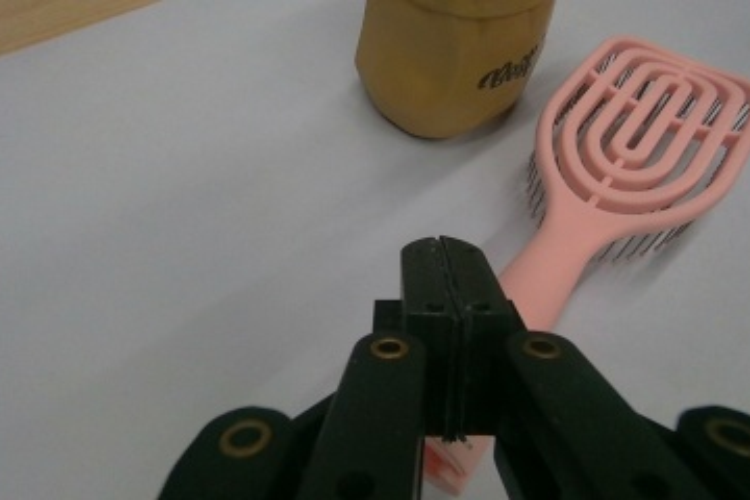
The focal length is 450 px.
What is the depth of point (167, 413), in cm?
14.0
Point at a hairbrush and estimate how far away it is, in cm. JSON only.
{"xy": [623, 146], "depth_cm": 17.0}
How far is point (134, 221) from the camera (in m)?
0.17
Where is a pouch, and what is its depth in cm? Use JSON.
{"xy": [448, 63], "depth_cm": 17.3}
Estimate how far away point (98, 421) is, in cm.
13.7
